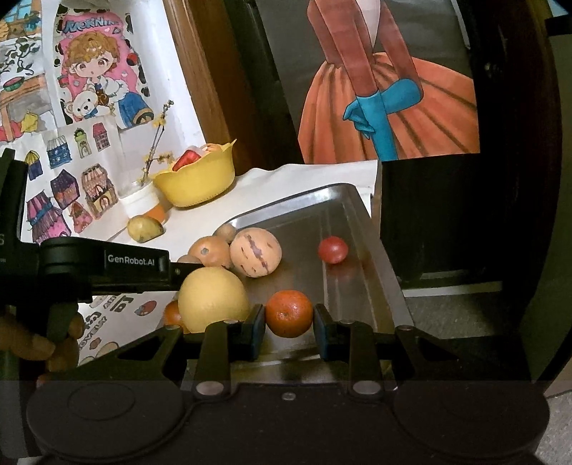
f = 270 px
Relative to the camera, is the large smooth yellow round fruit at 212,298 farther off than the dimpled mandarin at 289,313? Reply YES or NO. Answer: YES
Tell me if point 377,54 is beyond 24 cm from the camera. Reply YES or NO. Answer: YES
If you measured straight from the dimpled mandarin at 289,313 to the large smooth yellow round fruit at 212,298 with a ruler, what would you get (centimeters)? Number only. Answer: 6.7
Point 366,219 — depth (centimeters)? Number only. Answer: 24.7
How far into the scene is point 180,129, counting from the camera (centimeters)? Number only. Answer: 65.0
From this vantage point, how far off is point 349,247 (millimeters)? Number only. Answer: 241
